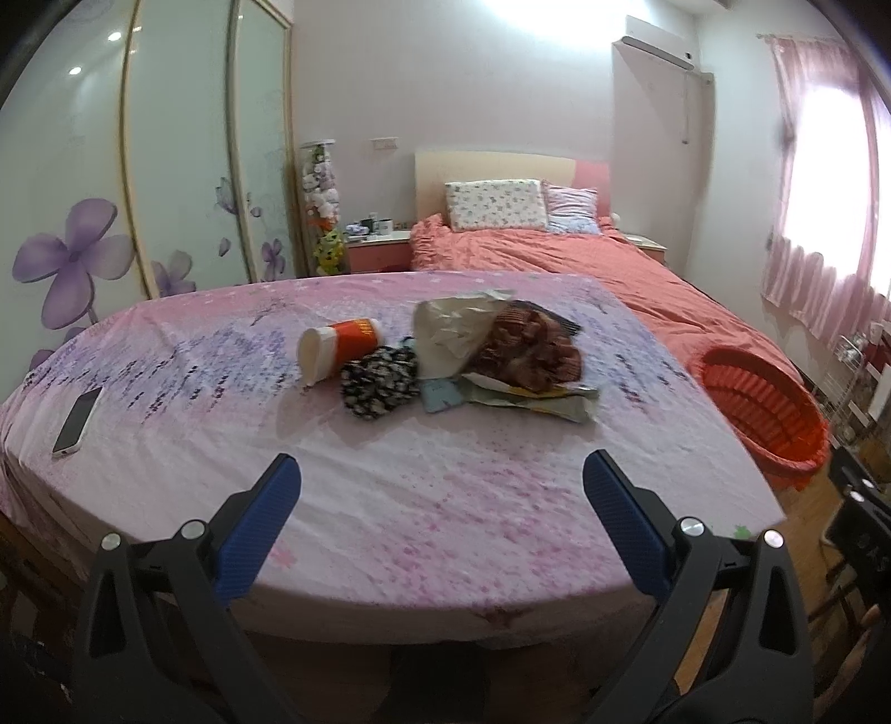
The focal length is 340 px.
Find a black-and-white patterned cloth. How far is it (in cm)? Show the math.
Location: (379, 382)
Edges: (342, 400), (417, 362)
Apparent span = √((417 − 342)² + (400 − 362)²) = 84 px
Physical span ≈ 7.9 cm
Distance = focal length × physical span / apparent span = 340 × 7.9 / 84 = 32.0 cm
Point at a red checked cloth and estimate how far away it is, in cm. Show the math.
Location: (529, 351)
Edges: (487, 335), (582, 363)
Apparent span = √((582 − 487)² + (363 − 335)²) = 99 px
Physical span ≈ 9.0 cm
Distance = focal length × physical span / apparent span = 340 × 9.0 / 99 = 30.9 cm
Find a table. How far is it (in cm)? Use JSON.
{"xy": [390, 502], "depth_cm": 22.7}
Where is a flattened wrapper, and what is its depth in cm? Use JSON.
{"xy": [535, 399], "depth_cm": 30.3}
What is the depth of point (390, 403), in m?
0.304
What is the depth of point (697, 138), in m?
1.882
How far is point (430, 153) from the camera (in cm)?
196.9
